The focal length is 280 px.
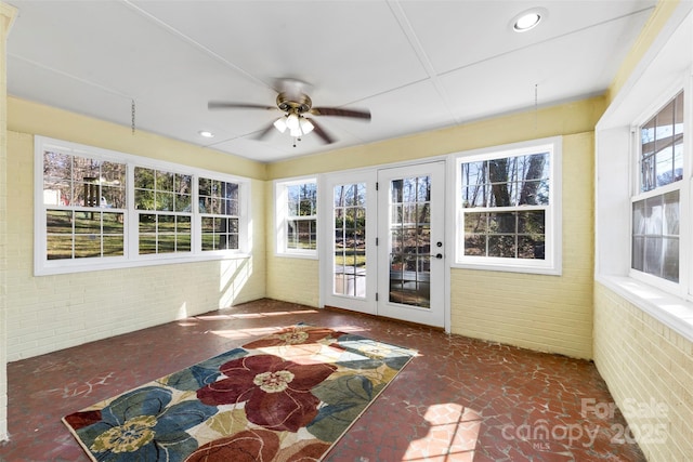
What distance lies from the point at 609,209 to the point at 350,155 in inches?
127

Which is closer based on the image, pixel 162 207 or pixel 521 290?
pixel 521 290

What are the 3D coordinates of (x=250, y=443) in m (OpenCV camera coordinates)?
(-0.60, 1.33, 1.77)

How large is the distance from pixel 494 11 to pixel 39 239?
4580 mm

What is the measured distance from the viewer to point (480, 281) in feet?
11.3

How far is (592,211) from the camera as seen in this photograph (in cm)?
283

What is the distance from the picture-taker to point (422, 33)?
6.33 ft

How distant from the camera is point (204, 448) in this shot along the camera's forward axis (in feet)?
5.65

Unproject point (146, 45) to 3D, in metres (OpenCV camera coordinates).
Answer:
(-1.45, -1.35, 2.06)

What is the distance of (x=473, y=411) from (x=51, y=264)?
4450 mm

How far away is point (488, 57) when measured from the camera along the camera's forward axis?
86.6 inches

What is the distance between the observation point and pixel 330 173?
4.75 metres

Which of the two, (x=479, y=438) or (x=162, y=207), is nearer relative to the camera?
(x=479, y=438)

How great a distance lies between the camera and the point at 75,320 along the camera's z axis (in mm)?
3242

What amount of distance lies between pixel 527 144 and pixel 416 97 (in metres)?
1.40

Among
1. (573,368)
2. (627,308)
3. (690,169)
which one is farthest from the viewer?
(573,368)

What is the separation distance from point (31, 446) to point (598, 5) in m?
4.35

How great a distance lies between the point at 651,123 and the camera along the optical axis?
2160 millimetres

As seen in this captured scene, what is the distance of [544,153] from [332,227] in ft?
10.0

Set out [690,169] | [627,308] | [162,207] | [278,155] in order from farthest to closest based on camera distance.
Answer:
[278,155] > [162,207] > [627,308] > [690,169]

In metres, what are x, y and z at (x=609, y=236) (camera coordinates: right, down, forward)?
(2.38, 0.05, 2.56)

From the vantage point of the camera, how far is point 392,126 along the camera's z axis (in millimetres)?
3621

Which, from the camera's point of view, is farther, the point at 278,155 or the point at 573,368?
the point at 278,155
